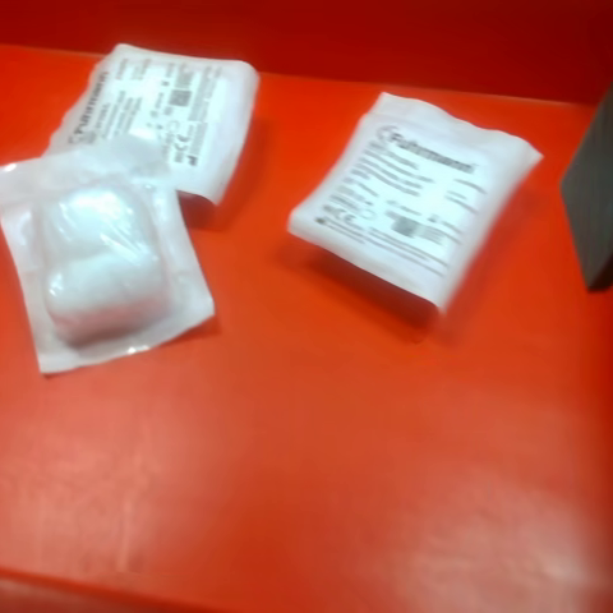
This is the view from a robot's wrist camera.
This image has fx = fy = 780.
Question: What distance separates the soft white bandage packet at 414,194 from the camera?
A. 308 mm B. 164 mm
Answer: A. 308 mm

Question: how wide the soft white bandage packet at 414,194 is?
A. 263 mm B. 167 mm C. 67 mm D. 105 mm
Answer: C. 67 mm

